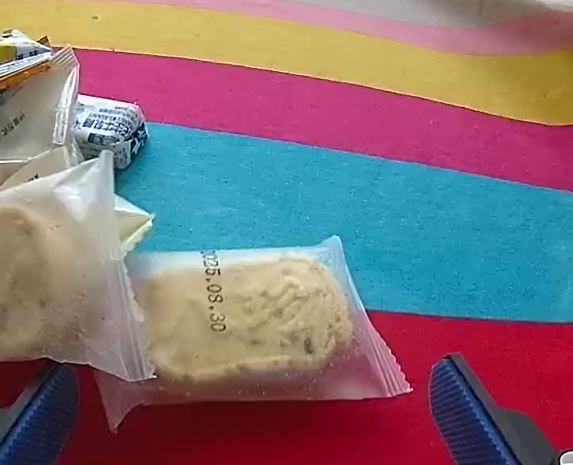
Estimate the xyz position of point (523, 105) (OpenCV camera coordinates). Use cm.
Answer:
(12.1, -6.4, 22.4)

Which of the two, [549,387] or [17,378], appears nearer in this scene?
[17,378]

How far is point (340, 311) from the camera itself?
0.130 meters

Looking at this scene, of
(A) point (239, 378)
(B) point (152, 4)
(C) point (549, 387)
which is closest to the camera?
(A) point (239, 378)

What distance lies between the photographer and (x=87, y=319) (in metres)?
0.099

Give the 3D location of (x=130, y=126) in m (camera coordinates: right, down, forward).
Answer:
(-0.053, -0.036, 0.159)

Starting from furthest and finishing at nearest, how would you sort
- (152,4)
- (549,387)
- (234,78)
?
(152,4) > (234,78) > (549,387)

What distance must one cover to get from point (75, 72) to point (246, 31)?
0.352 ft

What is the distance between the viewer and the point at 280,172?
17.4 centimetres

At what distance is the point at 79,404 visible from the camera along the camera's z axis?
11.7 cm

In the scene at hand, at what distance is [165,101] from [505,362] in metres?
0.157

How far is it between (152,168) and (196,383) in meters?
0.083

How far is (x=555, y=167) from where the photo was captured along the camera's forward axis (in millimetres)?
203

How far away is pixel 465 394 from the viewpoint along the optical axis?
97 millimetres

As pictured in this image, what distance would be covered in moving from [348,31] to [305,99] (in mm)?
64

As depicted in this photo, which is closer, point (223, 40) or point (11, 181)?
point (11, 181)

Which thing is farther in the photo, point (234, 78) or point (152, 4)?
point (152, 4)

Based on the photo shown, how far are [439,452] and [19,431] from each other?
109 millimetres

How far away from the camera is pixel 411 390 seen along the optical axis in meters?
0.126

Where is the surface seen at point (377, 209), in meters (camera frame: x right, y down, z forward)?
(0.032, -0.008, 0.171)

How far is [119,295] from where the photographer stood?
3.98 inches

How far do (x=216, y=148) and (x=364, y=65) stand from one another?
0.089 meters

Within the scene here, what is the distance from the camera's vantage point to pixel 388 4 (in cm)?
25.8
